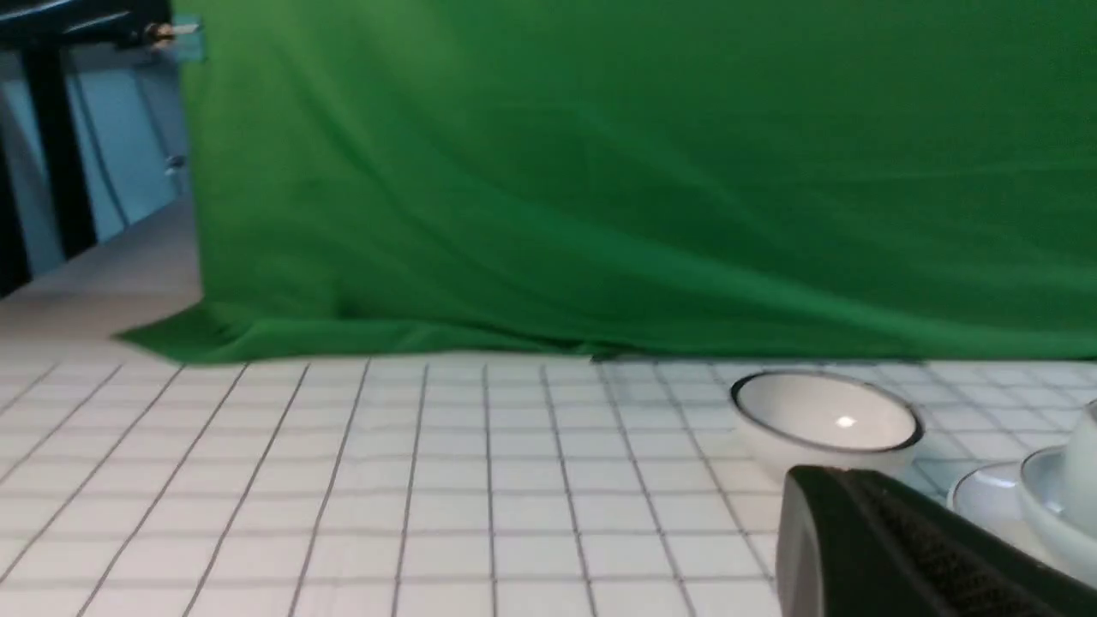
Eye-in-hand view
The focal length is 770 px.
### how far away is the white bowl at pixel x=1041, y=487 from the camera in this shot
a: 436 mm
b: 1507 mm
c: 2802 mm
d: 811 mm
a

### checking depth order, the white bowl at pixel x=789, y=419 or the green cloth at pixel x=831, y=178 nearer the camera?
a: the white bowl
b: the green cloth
a

